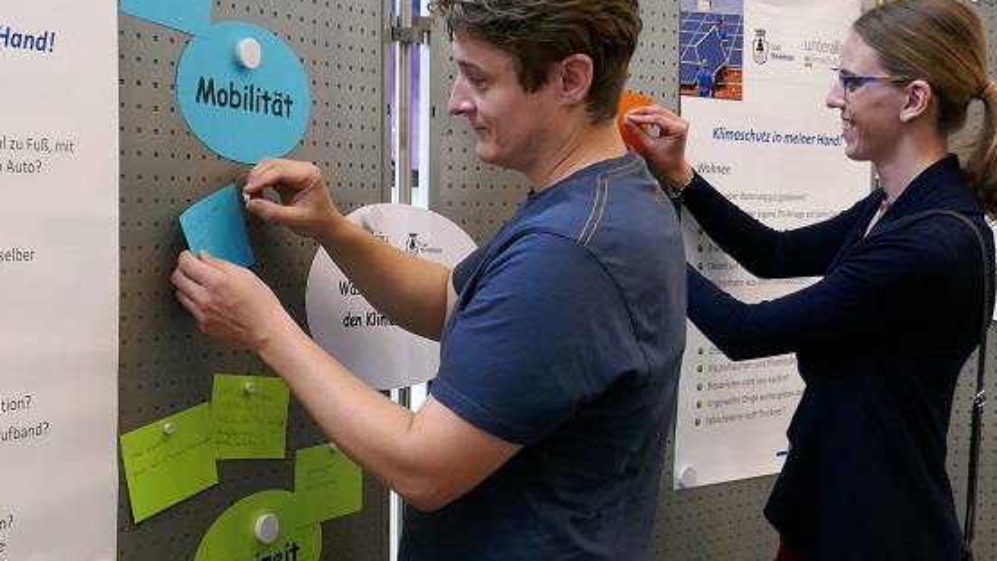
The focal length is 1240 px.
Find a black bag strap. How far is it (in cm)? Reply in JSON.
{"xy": [981, 378], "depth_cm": 186.4}
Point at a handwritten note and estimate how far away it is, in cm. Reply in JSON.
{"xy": [169, 461], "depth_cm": 146.7}
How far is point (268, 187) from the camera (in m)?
1.56
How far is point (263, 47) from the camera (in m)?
1.56
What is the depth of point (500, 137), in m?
1.46
